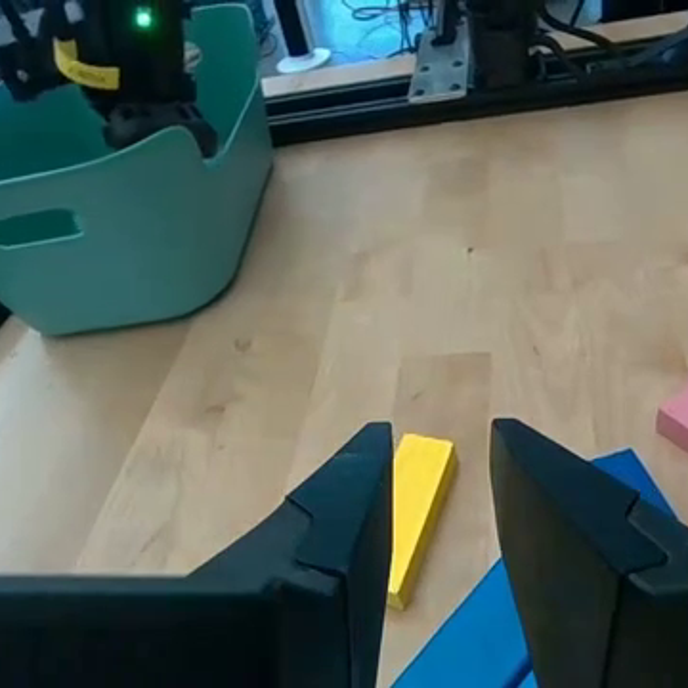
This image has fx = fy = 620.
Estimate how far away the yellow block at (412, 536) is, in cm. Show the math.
Actual size ≈ 7.3 cm
Opposite edges: (402, 611), (427, 437)
Size in pixels = √((427 − 402)² + (611 − 437)²) = 176 px
Distance from the camera = focal length × actual size ÷ size in pixels = 620 × 7.3 ÷ 176 = 25.7 cm
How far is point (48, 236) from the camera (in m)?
0.362
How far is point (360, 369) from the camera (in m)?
0.337
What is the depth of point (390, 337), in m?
0.351
